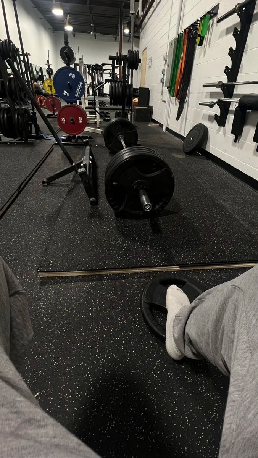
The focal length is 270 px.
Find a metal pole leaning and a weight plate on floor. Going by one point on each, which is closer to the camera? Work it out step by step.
Metal pole leaning: pixel (39, 110), depth ≈ 198.3 cm
Weight plate on floor: pixel (136, 179), depth ≈ 178.2 cm
Comparison: 178.2 < 198.3
Closer: weight plate on floor
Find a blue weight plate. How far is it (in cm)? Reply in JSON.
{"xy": [68, 84], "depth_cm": 369.4}
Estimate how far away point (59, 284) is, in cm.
151.2
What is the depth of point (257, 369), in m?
0.68
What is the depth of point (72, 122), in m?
3.66
